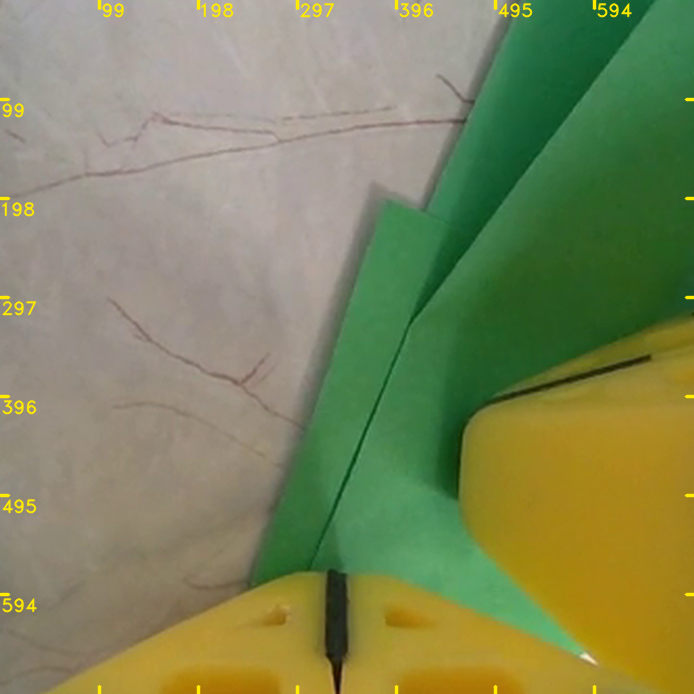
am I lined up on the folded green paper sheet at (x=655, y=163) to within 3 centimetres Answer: no
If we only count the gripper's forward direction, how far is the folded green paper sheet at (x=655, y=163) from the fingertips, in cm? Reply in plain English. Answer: Estimated 3.5 centimetres.
